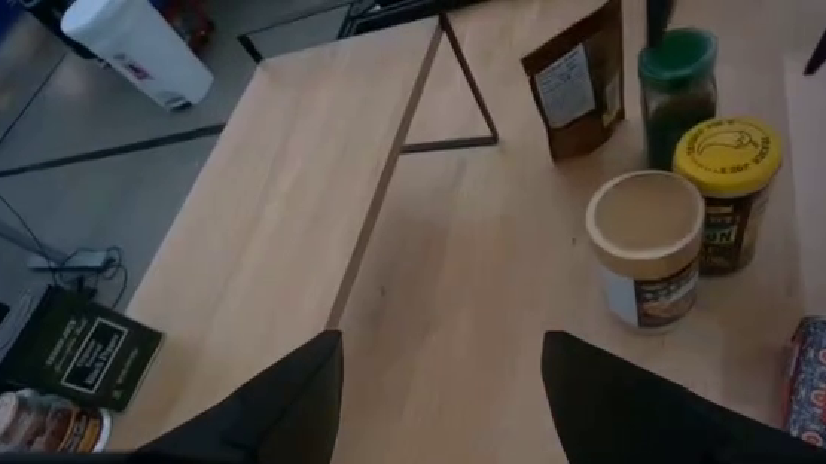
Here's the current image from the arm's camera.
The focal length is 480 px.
measured fingertip distance to the green jar at pixel (x=679, y=89) (centimetres): 29
sideways and up-down end effector shift to the brown pouch at pixel (x=575, y=75) (centimetres): 12 right, 7 up
